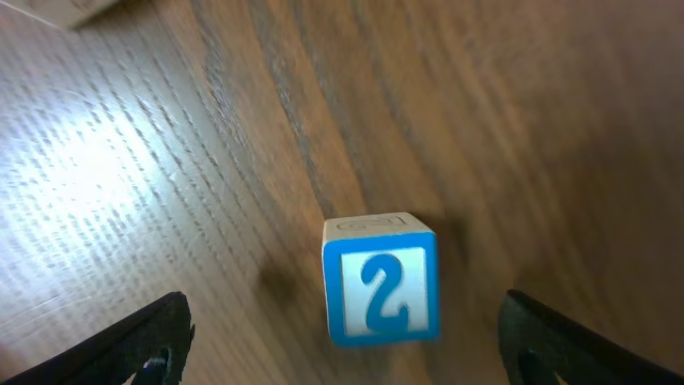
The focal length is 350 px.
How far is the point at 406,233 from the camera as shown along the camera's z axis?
8.9cm

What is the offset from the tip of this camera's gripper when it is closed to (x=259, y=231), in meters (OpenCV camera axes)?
(-0.027, -0.021, 0.025)

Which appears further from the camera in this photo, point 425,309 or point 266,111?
point 266,111

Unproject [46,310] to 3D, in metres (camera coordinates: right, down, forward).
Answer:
(-0.103, 0.042, 0.121)

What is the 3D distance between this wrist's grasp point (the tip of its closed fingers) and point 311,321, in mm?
33

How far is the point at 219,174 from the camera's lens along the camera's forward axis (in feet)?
0.386

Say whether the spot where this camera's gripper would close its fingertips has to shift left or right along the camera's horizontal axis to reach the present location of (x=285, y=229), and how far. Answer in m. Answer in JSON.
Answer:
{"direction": "left", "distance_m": 0.018}

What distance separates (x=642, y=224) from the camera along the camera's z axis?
0.124 m

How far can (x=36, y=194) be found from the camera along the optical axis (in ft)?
0.382

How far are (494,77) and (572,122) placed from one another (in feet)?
0.105

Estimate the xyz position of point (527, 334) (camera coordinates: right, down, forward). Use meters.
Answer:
(0.043, 0.032, 0.078)

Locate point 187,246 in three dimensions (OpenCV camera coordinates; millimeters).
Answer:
(-52, 19, 120)

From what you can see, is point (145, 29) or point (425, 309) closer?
point (425, 309)

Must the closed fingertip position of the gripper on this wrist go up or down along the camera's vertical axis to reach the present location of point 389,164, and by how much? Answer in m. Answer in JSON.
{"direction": "up", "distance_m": 0.044}

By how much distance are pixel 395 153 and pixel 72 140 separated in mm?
109

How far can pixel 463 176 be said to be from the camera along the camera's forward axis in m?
0.120

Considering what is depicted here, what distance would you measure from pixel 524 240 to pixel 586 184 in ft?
0.096

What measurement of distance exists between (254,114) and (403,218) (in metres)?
0.060

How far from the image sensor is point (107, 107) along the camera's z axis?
114mm

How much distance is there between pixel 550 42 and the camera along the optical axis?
11.7 cm

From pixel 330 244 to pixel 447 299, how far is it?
0.196 ft

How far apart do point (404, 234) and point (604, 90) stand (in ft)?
0.305

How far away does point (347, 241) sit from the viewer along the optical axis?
89 mm

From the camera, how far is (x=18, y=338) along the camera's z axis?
4.78 inches
